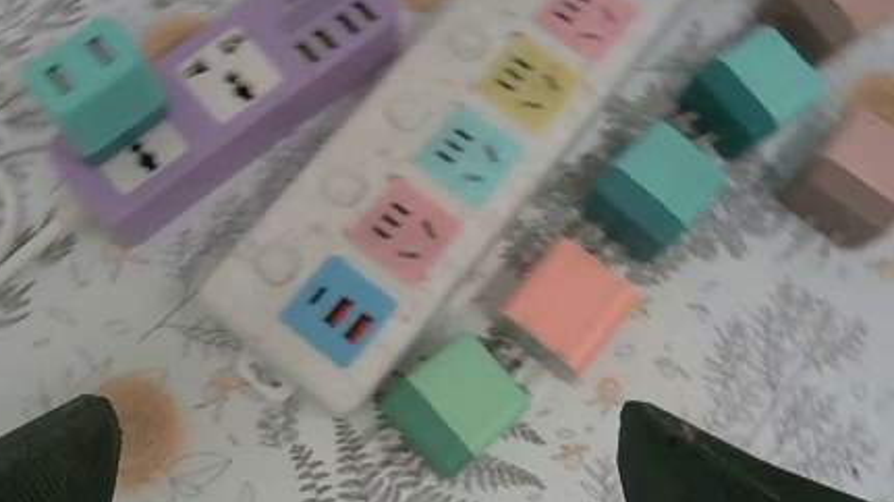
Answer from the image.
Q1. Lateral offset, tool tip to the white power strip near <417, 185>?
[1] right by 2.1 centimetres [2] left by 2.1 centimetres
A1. [1]

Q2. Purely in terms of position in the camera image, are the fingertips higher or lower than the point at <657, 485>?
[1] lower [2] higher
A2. [2]

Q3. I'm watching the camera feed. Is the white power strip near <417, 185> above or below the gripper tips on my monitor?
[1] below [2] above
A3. [2]

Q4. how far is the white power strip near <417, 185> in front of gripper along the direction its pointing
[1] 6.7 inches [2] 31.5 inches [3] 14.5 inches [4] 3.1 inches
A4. [1]

